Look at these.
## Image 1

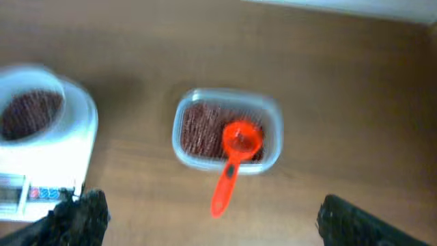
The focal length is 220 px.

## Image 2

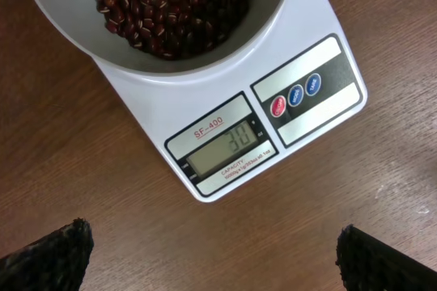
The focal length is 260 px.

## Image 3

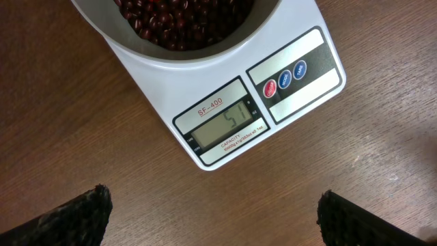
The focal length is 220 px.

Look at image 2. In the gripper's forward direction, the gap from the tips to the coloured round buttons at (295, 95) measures 115 mm.
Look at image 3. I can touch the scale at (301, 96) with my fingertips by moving 71 mm to the right, 9 mm up and 112 mm forward.
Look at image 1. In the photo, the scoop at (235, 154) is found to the right of the gripper.
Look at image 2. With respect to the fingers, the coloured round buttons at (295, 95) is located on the right.
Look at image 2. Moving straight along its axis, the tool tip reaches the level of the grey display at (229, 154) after 103 mm.
